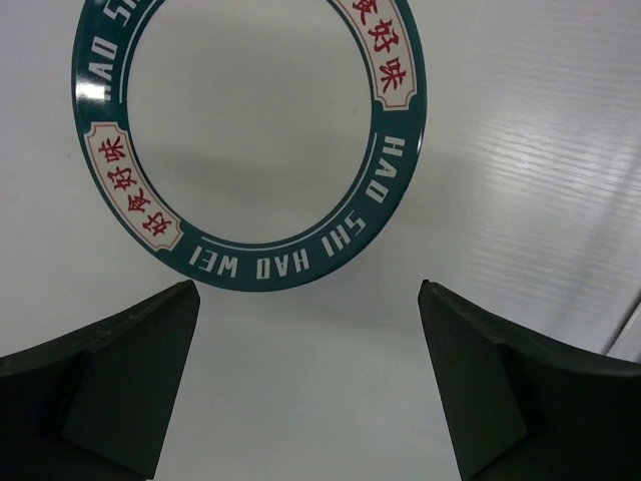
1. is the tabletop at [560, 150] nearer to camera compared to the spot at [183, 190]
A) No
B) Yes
B
